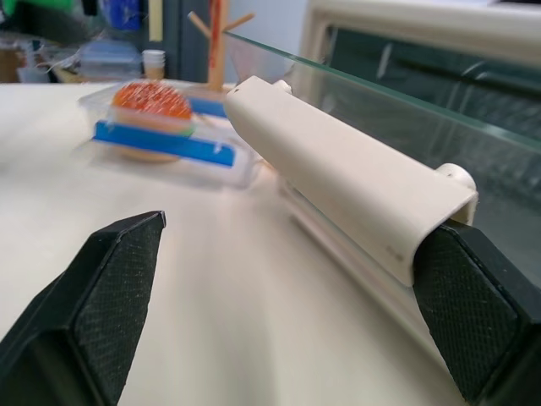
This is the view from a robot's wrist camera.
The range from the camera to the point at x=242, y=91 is 141 mm.
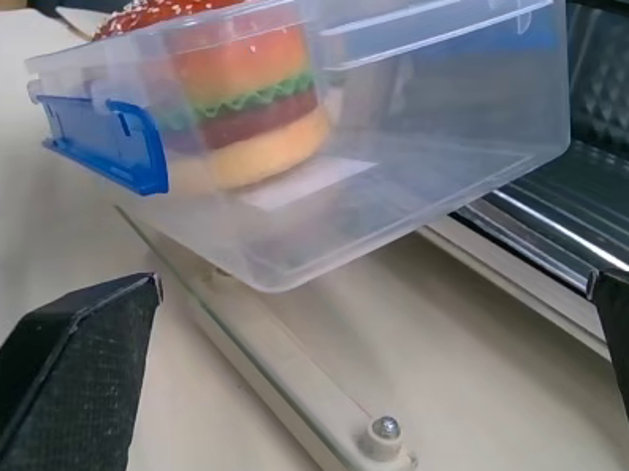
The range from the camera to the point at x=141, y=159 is 196 mm.
